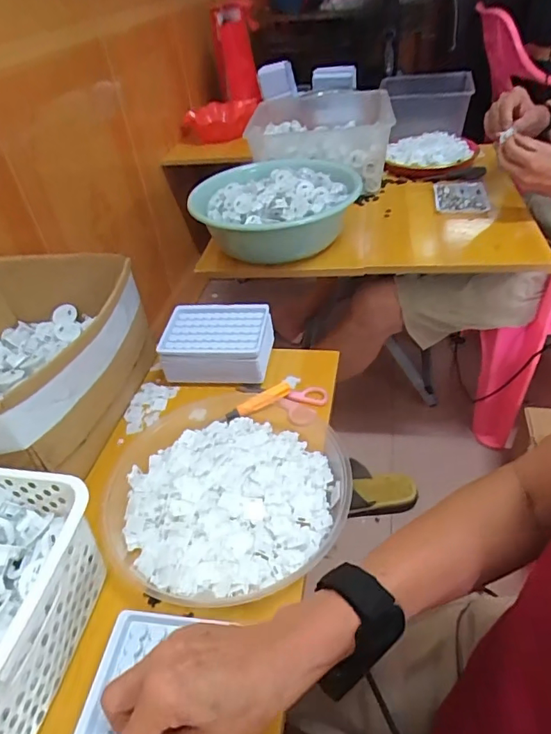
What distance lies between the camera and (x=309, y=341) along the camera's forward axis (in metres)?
1.397

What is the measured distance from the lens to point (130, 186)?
119.2 centimetres

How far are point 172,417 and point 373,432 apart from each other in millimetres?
710

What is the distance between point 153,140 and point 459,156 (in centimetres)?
71.3

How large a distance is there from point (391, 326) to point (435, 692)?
669 millimetres

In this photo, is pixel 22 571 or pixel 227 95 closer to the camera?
pixel 22 571

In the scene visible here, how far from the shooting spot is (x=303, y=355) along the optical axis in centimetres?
68.1

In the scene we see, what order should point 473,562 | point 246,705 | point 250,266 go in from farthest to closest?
point 250,266 > point 473,562 > point 246,705

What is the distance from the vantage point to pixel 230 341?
0.618 meters

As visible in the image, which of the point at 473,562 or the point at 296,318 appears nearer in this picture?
the point at 473,562

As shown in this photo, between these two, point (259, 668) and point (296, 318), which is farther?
point (296, 318)

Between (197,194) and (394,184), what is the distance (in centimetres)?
46.0

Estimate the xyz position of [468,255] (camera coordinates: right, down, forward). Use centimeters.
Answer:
(34.1, -19.8, 87.4)

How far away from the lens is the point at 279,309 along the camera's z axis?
141.8 centimetres

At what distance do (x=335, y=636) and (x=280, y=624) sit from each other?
34 mm

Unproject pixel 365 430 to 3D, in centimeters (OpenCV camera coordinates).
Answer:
(21.6, 15.1, 118.3)

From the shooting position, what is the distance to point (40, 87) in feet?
2.959

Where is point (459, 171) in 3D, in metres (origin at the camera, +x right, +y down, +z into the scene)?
(0.392, -0.415, 1.049)

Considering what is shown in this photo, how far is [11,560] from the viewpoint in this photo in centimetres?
38.1

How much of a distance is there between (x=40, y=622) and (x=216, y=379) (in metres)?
0.343

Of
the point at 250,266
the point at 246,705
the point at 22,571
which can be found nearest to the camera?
the point at 246,705

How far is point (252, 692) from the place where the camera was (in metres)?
0.280

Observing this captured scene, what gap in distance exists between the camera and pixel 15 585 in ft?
1.218
